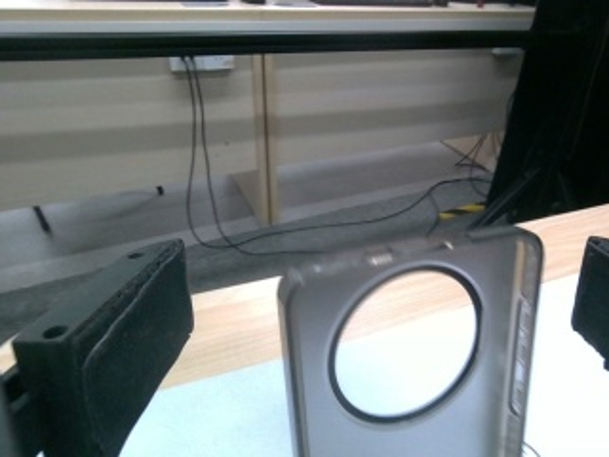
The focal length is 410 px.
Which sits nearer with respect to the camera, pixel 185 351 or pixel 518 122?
pixel 185 351

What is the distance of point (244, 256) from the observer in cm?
151.5

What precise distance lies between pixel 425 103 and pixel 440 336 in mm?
1514

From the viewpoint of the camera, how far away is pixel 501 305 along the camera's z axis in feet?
0.39

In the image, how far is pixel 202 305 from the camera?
0.33 metres

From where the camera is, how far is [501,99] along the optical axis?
1785 millimetres

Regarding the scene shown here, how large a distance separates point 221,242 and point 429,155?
1.29 metres

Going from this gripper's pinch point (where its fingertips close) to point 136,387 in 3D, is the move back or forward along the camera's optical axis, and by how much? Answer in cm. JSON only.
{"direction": "back", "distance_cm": 4.0}

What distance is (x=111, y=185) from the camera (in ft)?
4.20

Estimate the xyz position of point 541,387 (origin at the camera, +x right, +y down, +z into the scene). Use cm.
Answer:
(15.1, 10.1, 24.9)

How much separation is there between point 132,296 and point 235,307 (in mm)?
263

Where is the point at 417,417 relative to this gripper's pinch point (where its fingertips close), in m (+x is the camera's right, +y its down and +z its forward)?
(0.017, 0.053, 0.016)

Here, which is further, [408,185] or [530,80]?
[408,185]

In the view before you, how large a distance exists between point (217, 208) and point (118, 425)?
5.726ft

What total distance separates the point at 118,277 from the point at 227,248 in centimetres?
150.2

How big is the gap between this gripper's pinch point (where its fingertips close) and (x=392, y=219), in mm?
1649

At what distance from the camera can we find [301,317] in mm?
102

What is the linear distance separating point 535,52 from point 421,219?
0.77 metres

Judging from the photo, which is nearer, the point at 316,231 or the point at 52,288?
the point at 52,288

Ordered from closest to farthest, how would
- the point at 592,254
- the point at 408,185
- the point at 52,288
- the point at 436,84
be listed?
the point at 592,254 < the point at 52,288 < the point at 436,84 < the point at 408,185

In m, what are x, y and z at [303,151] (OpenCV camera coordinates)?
(0.000, -0.283, 1.523)

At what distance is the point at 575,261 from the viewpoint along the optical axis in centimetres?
38.6

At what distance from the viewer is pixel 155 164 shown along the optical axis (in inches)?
51.03

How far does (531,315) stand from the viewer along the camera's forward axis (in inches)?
4.80

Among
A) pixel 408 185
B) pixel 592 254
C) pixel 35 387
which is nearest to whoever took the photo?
pixel 35 387

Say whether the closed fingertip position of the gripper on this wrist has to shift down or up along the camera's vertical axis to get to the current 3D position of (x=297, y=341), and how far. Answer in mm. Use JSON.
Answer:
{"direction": "down", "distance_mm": 21}

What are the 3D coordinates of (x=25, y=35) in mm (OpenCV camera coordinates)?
(-451, -315, 710)
